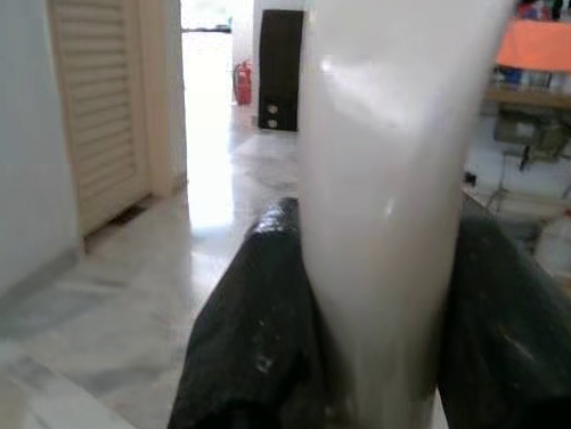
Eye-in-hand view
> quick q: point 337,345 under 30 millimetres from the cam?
No
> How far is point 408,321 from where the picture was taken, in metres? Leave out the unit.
0.06
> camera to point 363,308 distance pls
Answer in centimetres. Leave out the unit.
6
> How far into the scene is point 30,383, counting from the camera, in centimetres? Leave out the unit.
107
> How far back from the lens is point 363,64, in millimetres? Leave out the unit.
58
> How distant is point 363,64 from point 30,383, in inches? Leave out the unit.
49
